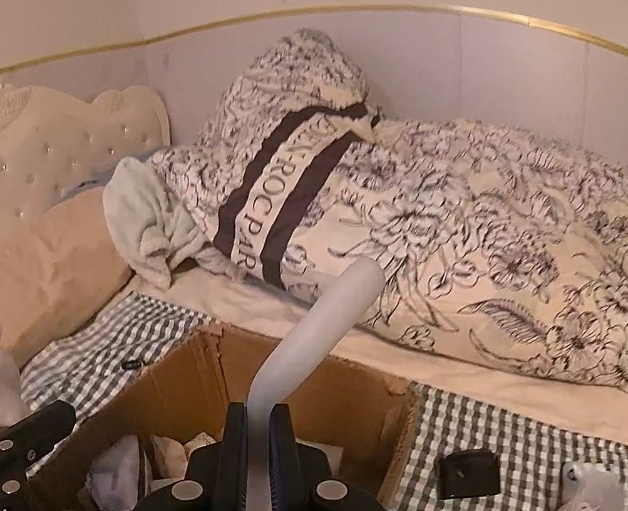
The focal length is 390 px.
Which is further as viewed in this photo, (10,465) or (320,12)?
(320,12)

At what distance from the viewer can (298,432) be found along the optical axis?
38.0 cm

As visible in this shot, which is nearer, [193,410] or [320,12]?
[193,410]

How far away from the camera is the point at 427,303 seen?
1.652 feet

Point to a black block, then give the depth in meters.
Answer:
(467, 473), 0.333 meters

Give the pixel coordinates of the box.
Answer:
(344, 395)

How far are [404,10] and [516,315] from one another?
996 mm

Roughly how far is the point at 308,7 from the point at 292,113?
784mm

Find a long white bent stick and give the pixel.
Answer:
[320,332]

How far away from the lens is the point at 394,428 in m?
0.313

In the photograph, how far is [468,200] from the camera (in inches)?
21.85

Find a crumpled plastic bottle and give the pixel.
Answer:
[585, 508]

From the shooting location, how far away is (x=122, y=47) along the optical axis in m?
1.409

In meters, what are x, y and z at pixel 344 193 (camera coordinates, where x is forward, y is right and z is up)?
(0.561, 0.045, 0.091)

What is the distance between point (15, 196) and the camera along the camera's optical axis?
3.343ft

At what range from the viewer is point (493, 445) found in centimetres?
39.2

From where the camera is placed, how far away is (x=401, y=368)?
1.695 ft

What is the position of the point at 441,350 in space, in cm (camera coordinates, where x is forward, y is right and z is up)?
(51.3, 18.2, -12.6)

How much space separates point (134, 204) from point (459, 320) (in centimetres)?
62.9

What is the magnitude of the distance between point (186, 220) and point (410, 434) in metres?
0.588

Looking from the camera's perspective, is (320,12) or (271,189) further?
(320,12)
